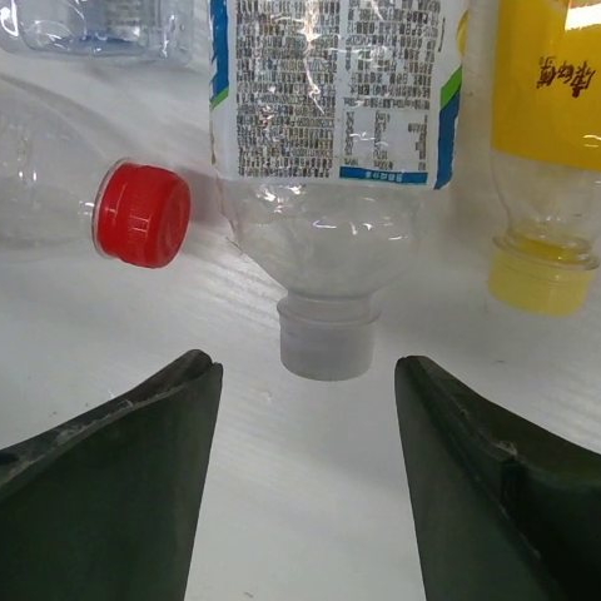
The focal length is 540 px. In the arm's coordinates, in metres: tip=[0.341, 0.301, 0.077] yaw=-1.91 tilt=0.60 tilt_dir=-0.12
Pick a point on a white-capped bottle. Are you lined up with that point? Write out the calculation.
White-capped bottle: at (332, 213)
Where the gripper would land if lowered straight down: (312, 345)
Error right in the image ≈ 0.007 m
Error up in the image ≈ 0.042 m
Image right, in the arm's axes = (cos(yaw), sin(yaw)) = (cos(-1.91), sin(-1.91)) = (-0.333, -0.943)
Image up, in the arm's axes = (-sin(yaw), cos(yaw)) = (0.943, -0.333)
Move = error right × image right + error up × image up = 0.007 × (-0.333, -0.943) + 0.042 × (0.943, -0.333) = (0.037, -0.021) m
Goal = tip + move = (0.341, 0.301) + (0.037, -0.021) = (0.378, 0.280) m
Length of the move = √(0.037² + (-0.021)²) = 0.043 m
Lined up (within 0.02 m)? 0.043 ≥ 0.02, so no
